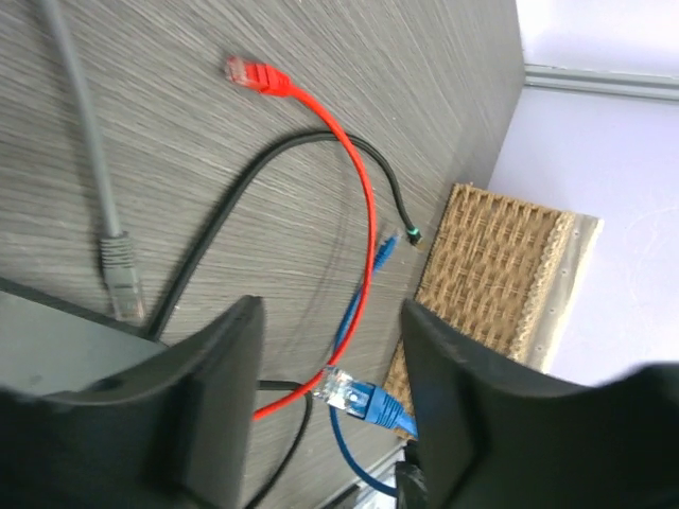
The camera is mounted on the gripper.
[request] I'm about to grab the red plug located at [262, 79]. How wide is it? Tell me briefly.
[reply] Somewhere near 1.3 cm.
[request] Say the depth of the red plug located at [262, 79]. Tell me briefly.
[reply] About 21.3 cm.
